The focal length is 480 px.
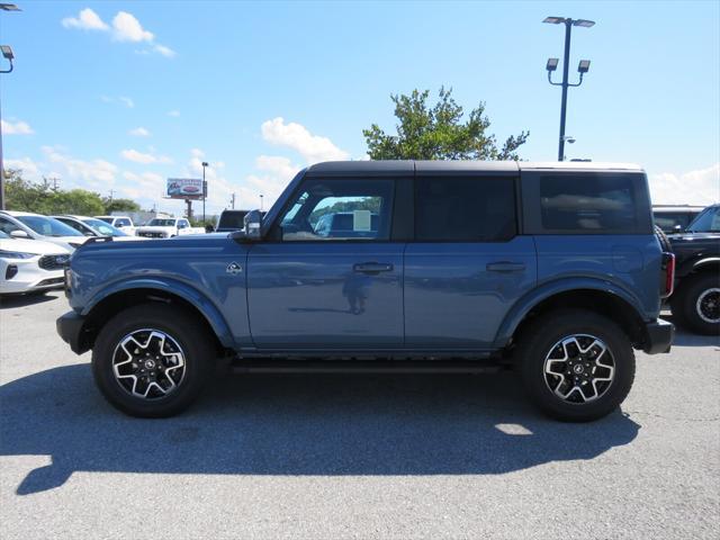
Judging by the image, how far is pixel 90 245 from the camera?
152 inches

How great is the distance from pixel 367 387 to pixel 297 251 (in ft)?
5.16

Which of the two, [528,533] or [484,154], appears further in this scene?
[484,154]

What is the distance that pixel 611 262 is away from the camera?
142 inches

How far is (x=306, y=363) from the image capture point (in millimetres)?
3787

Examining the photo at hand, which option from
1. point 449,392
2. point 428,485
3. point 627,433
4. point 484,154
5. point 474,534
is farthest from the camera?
point 484,154

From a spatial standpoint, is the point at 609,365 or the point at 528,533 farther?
the point at 609,365

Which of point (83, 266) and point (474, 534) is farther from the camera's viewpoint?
point (83, 266)

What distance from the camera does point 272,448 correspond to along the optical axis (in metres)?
3.28

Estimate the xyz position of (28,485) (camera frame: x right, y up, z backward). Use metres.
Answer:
(-1.92, -1.25, -2.80)

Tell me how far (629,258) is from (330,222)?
227cm

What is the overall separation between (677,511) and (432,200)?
245 cm

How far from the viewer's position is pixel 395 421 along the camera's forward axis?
3.74m

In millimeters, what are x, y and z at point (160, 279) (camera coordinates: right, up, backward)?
(-1533, -73, -3711)

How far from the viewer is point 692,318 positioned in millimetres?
6719

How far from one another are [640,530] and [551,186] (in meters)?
2.36

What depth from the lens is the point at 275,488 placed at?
9.16ft

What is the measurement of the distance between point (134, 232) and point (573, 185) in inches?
862

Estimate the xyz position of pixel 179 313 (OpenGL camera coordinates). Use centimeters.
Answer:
(-141, -34, -378)

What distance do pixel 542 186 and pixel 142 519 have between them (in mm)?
3435

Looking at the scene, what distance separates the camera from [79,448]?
3.26 m

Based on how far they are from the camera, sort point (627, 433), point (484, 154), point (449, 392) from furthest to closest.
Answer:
point (484, 154) > point (449, 392) > point (627, 433)

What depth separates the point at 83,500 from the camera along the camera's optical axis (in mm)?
2666
